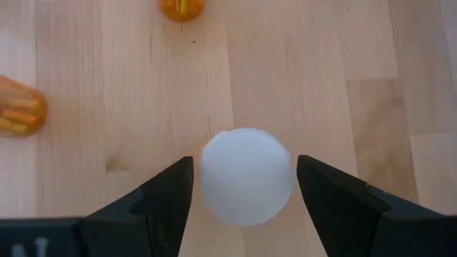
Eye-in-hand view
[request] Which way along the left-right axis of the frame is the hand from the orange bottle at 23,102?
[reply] Right.
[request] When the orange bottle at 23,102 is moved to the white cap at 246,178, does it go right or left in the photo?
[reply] Right.
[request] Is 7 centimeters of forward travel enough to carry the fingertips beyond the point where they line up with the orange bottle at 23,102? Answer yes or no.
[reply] Yes.
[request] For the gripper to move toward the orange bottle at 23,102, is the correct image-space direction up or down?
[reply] Up.
